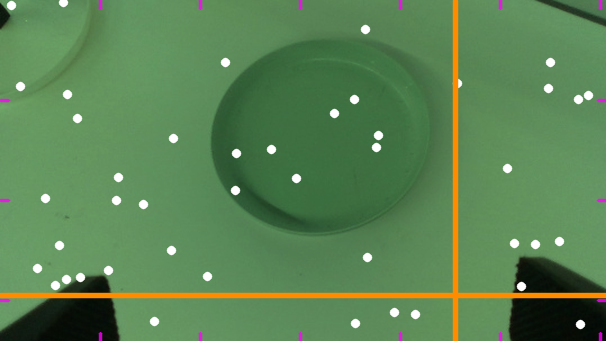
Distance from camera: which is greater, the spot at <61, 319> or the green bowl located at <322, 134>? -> the green bowl located at <322, 134>
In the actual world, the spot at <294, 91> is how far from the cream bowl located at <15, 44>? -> approximately 30.0 centimeters
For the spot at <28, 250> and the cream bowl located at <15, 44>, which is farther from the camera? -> the cream bowl located at <15, 44>
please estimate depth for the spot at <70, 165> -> approximately 45.9 centimeters
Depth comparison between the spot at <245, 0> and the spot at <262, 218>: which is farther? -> the spot at <245, 0>
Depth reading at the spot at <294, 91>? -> approximately 46.2 centimeters
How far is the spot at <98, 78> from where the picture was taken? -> approximately 49.5 centimeters
